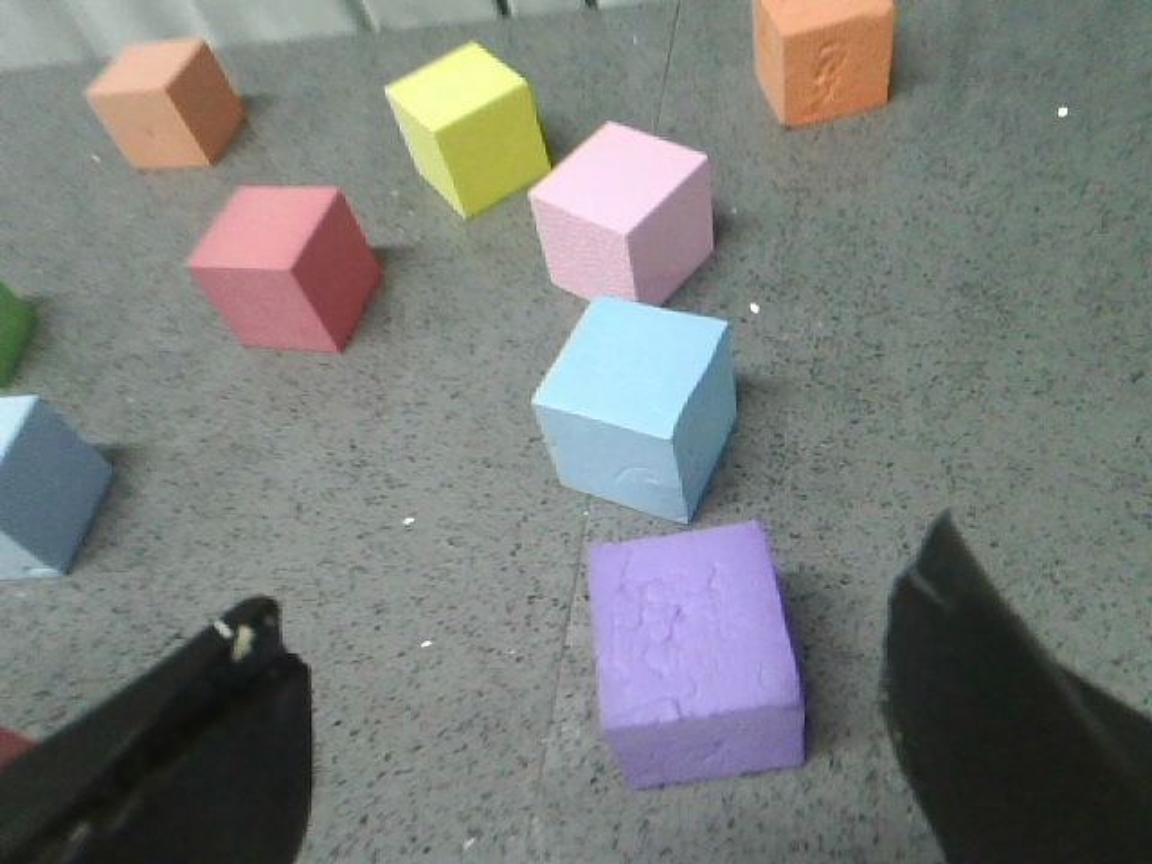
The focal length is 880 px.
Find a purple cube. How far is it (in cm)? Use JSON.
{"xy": [702, 701], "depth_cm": 25.5}
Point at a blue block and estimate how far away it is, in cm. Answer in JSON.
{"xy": [634, 404], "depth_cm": 32.7}
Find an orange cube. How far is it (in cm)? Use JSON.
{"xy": [166, 103], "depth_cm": 56.2}
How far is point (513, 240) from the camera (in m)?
0.492
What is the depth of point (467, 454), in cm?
40.4
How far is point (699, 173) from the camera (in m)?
0.409
